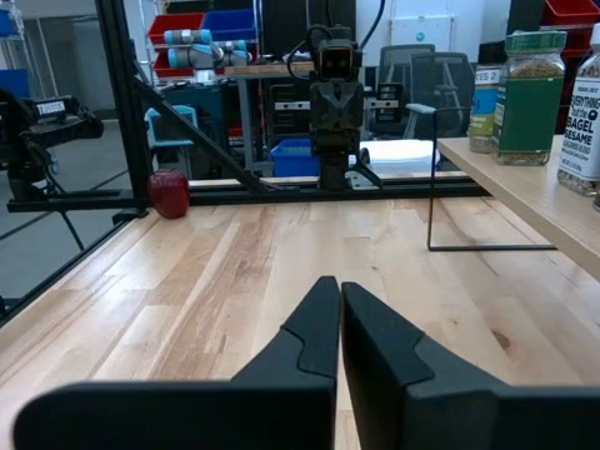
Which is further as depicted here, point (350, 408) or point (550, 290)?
point (550, 290)

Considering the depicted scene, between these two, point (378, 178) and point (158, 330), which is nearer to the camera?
point (158, 330)

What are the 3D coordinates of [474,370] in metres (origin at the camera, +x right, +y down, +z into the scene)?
(0.027, 0.022, 0.062)

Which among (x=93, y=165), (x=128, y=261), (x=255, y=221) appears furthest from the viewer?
(x=93, y=165)

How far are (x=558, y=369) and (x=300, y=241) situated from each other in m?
0.352

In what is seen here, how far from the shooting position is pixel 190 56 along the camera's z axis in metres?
2.567

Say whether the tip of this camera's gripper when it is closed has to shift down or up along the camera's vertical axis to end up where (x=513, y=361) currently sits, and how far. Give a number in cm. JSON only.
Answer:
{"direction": "down", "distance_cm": 9.6}

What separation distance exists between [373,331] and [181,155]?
9.197 feet

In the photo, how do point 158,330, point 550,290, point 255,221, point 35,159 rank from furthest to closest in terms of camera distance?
point 35,159
point 255,221
point 550,290
point 158,330

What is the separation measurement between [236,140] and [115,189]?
77.18 inches

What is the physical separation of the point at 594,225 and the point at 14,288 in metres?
2.527

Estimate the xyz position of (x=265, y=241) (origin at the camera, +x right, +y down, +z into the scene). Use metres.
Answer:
(-0.051, 0.025, 0.600)

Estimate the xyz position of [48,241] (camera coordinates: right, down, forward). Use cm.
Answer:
(-167.1, 11.2, 268.1)

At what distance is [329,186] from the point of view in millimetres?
765

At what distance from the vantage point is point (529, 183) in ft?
1.012

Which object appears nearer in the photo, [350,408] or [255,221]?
[350,408]

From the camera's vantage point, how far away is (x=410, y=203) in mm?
726

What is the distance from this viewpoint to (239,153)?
2.714 metres

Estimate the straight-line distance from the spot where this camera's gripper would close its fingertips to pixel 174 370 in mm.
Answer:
291

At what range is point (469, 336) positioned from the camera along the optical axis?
0.372 metres

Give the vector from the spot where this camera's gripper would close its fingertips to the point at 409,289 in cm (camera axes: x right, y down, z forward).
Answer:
(11.2, 5.3, 34.6)

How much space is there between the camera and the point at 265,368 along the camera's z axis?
2.40 inches

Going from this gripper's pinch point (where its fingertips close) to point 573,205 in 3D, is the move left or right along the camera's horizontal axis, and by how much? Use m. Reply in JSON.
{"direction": "right", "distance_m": 0.164}

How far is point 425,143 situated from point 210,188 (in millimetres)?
1387

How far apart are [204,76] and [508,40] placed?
2499 millimetres

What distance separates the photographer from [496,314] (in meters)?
0.401

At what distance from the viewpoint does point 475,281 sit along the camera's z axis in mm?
462
